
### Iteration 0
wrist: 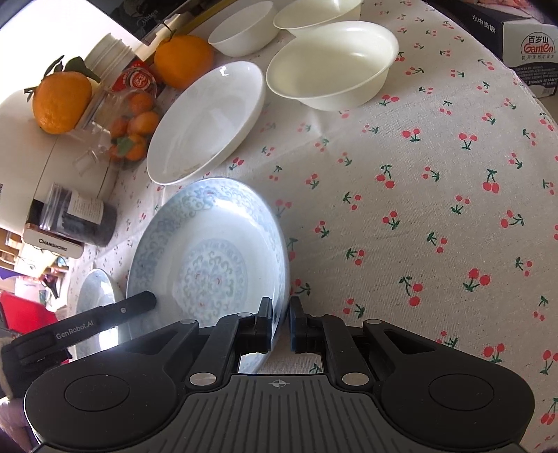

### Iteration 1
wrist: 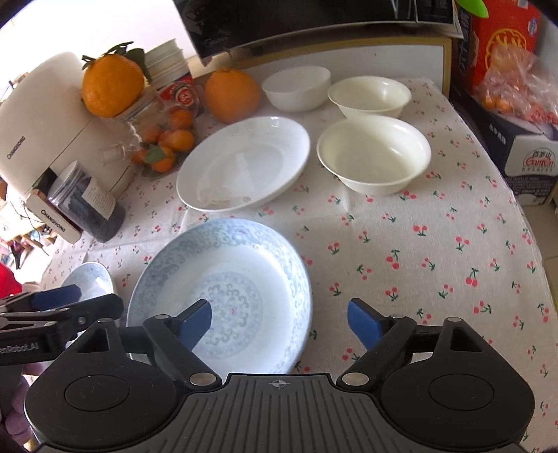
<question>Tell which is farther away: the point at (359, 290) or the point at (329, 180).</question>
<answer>point at (329, 180)</answer>
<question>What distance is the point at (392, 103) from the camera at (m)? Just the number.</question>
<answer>0.309</answer>
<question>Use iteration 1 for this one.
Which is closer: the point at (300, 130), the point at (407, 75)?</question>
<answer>point at (300, 130)</answer>
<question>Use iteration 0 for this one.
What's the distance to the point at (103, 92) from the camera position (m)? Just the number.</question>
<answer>0.266</answer>
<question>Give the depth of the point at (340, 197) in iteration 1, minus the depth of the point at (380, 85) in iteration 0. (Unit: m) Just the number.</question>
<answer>0.104</answer>
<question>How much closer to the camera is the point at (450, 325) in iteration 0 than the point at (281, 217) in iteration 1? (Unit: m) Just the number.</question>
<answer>0.152</answer>
